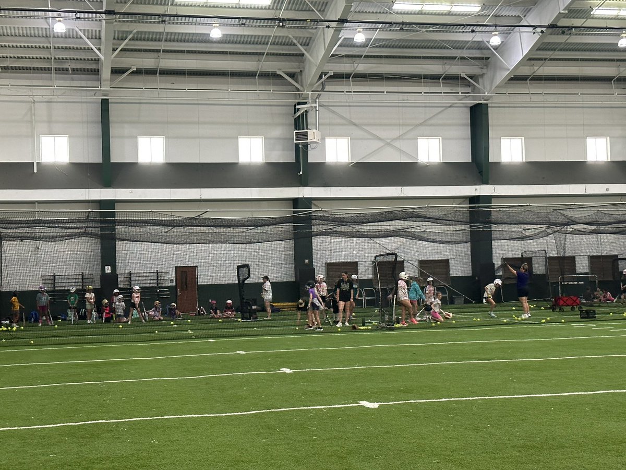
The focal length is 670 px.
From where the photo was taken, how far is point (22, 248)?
2791 centimetres

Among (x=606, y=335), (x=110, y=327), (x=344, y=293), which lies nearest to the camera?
(x=606, y=335)

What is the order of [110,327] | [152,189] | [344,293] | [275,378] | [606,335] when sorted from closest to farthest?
[275,378] < [606,335] < [344,293] < [110,327] < [152,189]

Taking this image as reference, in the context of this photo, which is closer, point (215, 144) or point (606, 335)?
point (606, 335)

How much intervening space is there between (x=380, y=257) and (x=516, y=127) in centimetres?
1254

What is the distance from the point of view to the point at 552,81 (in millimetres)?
33281

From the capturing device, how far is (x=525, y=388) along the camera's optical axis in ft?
28.0

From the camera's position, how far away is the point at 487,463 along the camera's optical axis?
213 inches

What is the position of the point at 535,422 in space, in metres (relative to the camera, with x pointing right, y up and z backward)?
(2.22, -1.87, -6.71)

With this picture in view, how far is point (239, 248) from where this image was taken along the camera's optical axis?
25.7m

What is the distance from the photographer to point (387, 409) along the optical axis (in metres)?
7.50

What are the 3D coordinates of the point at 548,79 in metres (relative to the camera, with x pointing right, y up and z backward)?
(11.62, 7.66, -33.16)

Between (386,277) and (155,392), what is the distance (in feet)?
43.7

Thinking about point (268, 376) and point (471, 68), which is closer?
point (268, 376)

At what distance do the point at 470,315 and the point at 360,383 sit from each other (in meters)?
14.2

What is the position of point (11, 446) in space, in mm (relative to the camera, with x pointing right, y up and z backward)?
(-2809, -1969, -6254)

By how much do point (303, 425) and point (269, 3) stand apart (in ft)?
67.5

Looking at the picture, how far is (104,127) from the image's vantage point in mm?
28672

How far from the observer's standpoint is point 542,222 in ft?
76.1

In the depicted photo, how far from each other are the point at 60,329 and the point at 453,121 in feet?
67.4

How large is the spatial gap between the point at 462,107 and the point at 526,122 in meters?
3.30

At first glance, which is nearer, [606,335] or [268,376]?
[268,376]

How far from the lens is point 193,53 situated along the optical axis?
29.0 m
